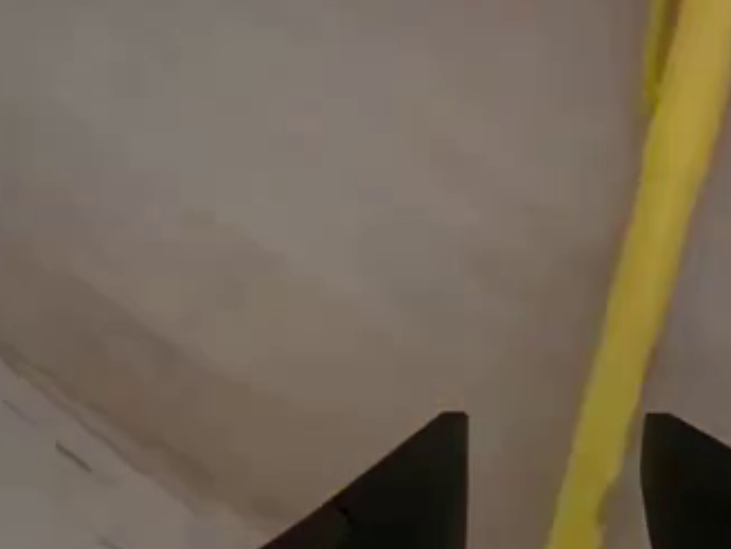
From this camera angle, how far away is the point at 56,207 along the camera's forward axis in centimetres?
15.2

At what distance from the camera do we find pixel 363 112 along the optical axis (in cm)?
13.8

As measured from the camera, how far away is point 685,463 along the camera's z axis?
0.263ft

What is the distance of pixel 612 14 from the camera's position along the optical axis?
12.7 cm

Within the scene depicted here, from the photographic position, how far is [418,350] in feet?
0.440

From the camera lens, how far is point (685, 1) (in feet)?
0.389

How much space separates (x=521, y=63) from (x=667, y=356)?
6.0 cm

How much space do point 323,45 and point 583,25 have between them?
0.048 meters

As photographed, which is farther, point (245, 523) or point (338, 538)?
point (245, 523)

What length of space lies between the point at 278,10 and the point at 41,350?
80 mm

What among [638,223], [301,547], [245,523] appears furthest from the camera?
[245,523]

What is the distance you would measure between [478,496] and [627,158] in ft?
0.223

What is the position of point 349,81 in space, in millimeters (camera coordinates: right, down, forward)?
(-2, -36, 139)

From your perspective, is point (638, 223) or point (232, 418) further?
point (232, 418)

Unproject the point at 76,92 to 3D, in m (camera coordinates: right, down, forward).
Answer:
(-0.053, -0.034, 0.152)

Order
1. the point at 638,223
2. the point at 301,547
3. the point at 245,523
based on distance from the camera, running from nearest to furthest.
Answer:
the point at 301,547
the point at 638,223
the point at 245,523

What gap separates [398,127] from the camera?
0.447 feet

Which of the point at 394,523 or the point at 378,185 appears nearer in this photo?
the point at 394,523

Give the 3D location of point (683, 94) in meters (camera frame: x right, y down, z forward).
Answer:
(0.054, -0.031, 0.117)

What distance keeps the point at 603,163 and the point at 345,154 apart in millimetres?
48

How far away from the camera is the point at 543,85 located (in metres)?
0.130

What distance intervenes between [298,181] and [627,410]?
74 mm

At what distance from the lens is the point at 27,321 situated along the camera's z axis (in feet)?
0.502
